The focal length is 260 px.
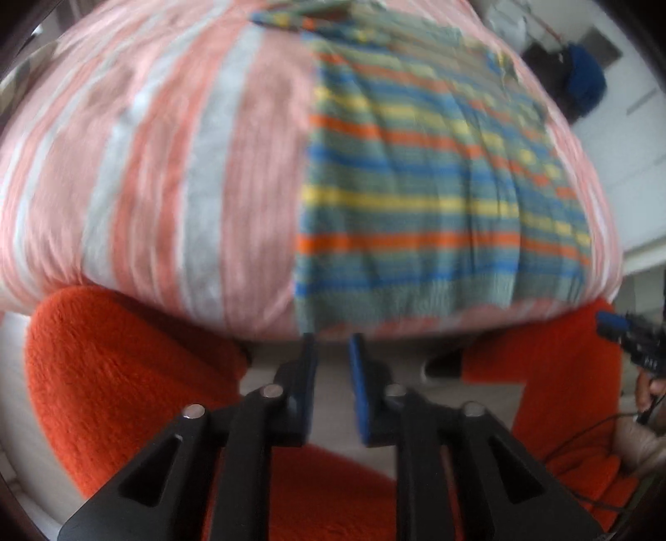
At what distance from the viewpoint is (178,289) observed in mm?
134

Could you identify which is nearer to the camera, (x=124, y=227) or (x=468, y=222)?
(x=124, y=227)

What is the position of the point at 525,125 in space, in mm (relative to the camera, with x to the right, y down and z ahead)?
(266, -204, 228)

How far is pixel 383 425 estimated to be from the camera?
69mm

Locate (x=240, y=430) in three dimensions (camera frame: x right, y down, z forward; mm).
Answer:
(-26, 44, 60)

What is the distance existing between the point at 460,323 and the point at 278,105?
22.8 cm

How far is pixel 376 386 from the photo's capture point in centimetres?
8.4

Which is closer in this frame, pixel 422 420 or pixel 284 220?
pixel 422 420

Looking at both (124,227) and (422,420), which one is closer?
(422,420)

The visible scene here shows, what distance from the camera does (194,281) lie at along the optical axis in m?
0.135

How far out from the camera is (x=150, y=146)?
123 millimetres

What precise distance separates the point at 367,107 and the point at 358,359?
171 mm

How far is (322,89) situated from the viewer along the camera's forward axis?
15.5 centimetres

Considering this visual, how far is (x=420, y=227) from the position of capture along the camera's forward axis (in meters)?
0.158

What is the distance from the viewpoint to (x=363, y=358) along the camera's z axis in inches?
4.01

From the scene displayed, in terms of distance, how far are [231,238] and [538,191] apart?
0.946 feet

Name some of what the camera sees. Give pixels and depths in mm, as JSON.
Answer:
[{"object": "bed", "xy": [167, 167], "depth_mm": 126}]

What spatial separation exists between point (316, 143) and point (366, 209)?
53mm
